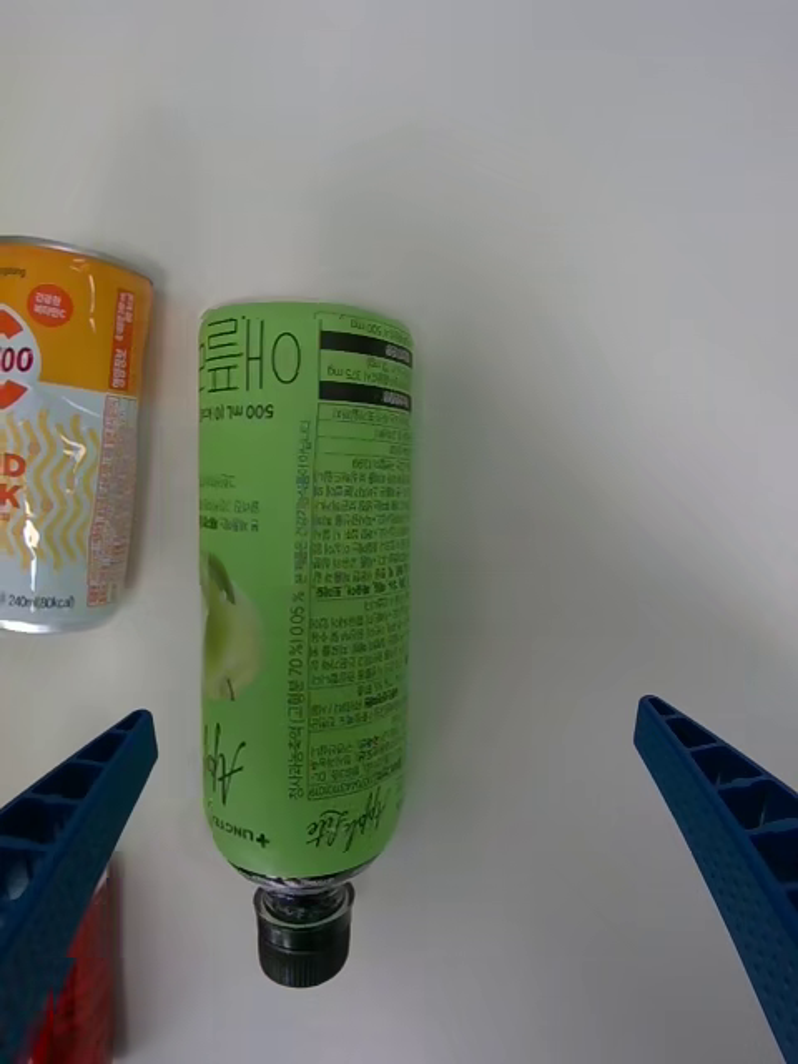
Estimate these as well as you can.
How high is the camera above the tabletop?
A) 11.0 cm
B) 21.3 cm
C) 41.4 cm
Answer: B
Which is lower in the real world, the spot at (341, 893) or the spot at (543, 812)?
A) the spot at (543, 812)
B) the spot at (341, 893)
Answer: A
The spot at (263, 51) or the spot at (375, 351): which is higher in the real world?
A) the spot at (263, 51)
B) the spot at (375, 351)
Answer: B
